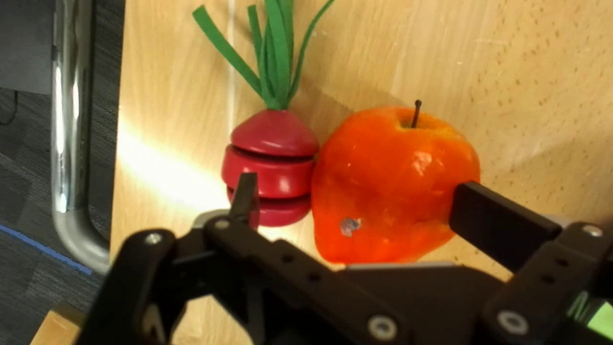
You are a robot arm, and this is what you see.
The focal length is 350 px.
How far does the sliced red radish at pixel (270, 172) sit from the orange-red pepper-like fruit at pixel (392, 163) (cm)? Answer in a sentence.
The orange-red pepper-like fruit at pixel (392, 163) and the sliced red radish at pixel (270, 172) sit about 5.8 centimeters from each other.
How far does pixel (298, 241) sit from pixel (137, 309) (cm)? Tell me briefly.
Pixel (137, 309) and pixel (298, 241) sit about 15.9 centimeters from each other.
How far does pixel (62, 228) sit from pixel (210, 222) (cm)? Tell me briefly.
Pixel (210, 222) and pixel (62, 228) sit about 23.4 centimeters from each other.
